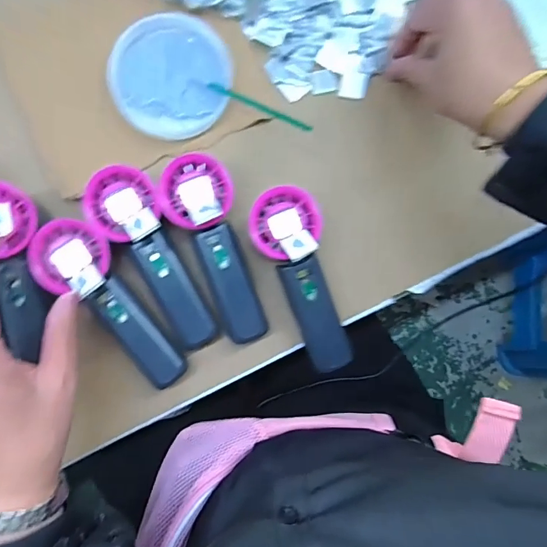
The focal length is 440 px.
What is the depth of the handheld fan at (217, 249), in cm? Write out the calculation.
Edges: (187, 154), (235, 343)
Actual size ≈ 15.9 cm
Size in the image = √((235 − 187)² + (343 − 154)²) = 195 px
Distance from the camera = focal length × actual size / size in the image = 440 × 15.9 / 195 = 35.9 cm
